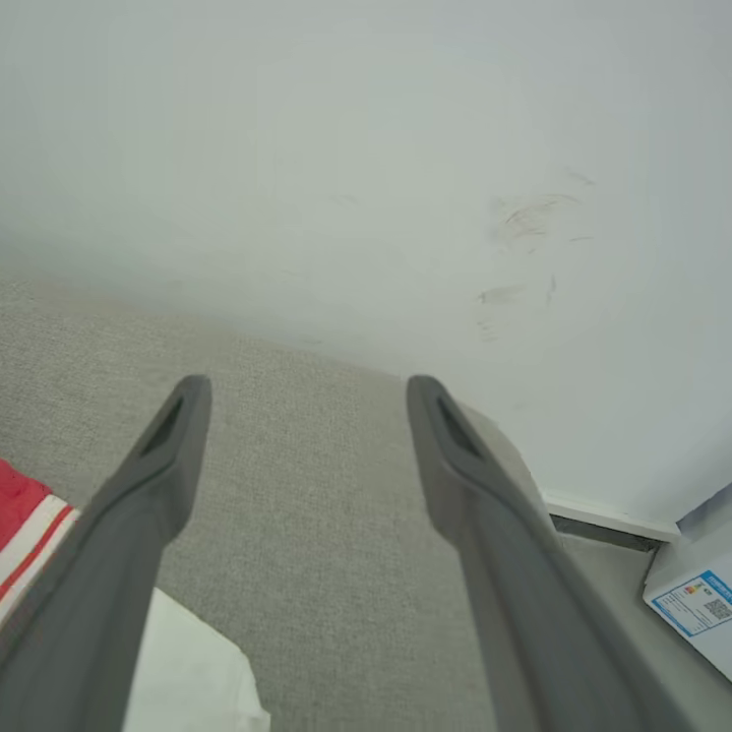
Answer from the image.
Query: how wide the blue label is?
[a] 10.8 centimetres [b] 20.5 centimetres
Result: a
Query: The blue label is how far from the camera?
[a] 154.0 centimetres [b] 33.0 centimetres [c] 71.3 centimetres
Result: c
